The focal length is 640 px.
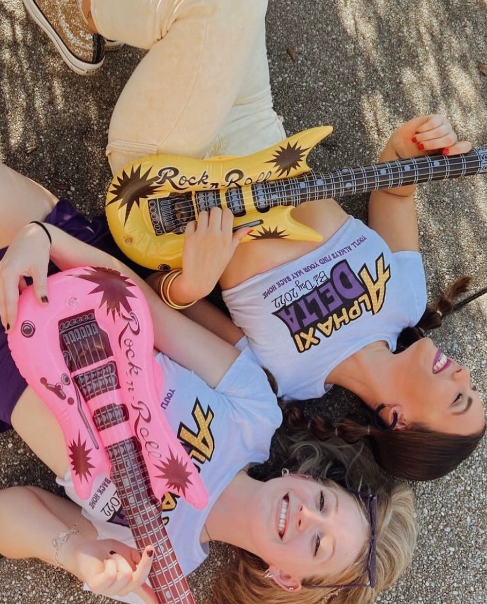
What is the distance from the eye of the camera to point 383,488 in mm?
2273

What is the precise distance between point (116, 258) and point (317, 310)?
680 mm

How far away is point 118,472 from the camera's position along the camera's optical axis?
1814 millimetres

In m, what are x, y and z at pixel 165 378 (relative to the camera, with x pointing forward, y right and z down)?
(1.98, -0.24, 0.23)

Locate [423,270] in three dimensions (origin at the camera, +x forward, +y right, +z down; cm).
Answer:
(238, 66, -12)

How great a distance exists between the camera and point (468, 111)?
2.66m

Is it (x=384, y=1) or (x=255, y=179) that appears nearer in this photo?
(x=255, y=179)

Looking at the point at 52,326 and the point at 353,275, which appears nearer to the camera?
the point at 52,326

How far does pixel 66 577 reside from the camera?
2.33 metres

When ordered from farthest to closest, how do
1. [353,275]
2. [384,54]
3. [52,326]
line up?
[384,54] → [353,275] → [52,326]

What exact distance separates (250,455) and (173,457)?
386 mm

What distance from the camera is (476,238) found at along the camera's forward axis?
8.65 ft

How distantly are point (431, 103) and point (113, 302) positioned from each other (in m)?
1.63

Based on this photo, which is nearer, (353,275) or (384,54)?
(353,275)

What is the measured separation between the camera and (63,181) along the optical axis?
2.36m

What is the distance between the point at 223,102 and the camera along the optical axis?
193 cm

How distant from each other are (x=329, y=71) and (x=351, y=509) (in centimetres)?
166

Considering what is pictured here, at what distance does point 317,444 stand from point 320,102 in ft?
4.37

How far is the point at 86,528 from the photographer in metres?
2.07

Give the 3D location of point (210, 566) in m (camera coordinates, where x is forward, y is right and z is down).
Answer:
(2.42, -0.12, 0.97)

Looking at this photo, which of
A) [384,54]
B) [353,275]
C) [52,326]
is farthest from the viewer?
[384,54]

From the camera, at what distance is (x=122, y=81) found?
2.42 m

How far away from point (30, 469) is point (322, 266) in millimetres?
1258
